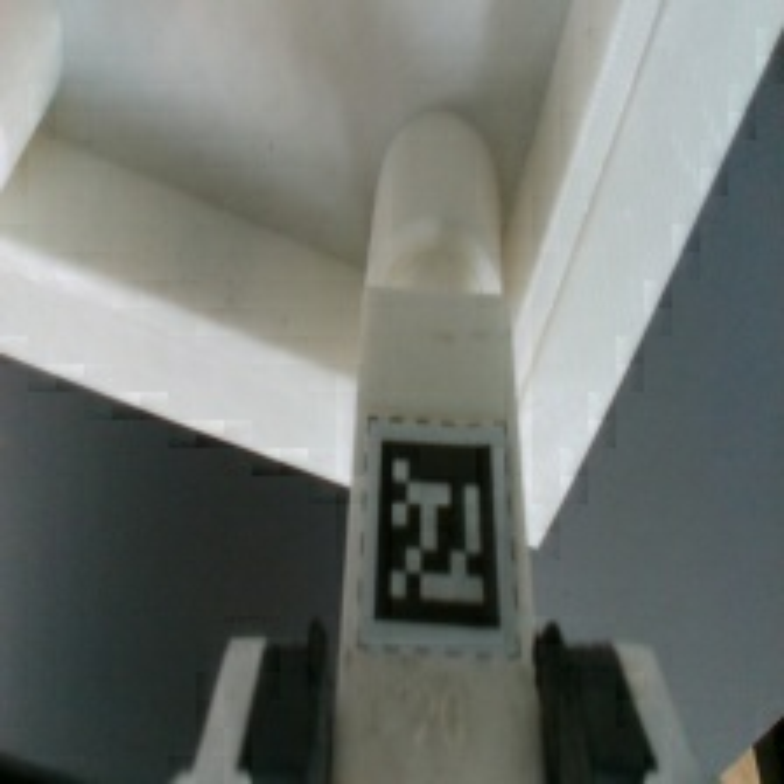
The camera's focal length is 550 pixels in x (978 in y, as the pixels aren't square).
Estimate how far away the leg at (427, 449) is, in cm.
8.2
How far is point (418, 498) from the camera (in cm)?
8.0
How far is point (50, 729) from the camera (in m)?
0.337
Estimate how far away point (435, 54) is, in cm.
13.1
